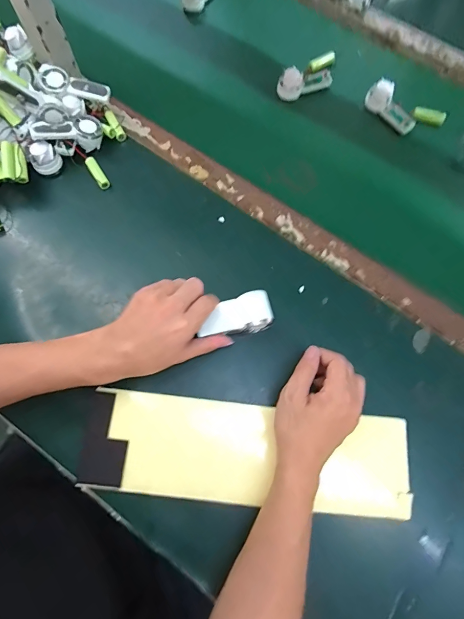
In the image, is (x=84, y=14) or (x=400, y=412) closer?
(x=400, y=412)

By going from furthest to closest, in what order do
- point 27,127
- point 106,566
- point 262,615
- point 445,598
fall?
1. point 27,127
2. point 106,566
3. point 445,598
4. point 262,615

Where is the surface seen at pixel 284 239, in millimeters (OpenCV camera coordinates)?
(74, -99, 487)

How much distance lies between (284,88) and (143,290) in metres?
0.430

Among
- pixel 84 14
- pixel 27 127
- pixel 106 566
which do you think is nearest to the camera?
pixel 106 566

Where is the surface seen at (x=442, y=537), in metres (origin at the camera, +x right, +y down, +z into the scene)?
(0.236, 0.256, 0.386)

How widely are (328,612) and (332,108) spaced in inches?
27.38

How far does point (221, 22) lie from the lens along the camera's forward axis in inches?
25.52

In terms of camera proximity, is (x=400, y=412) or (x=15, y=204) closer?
(x=400, y=412)

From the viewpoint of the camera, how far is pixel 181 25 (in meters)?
0.634

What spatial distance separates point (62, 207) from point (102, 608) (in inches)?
19.92

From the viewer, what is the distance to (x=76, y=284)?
0.457 m

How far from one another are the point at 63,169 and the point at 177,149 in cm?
17.1

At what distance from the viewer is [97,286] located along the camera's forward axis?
18.07 inches

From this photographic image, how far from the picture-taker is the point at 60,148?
1.622 feet

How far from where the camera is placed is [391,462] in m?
0.404

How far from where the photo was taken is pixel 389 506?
38.7 centimetres

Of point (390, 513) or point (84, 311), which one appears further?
point (84, 311)

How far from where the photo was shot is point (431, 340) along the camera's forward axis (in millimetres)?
450

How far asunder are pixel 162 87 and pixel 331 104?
0.301 m

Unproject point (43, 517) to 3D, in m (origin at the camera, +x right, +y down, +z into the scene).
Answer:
(-0.222, 0.244, 0.404)

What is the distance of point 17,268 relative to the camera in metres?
0.461

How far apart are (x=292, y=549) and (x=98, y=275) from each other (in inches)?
15.15
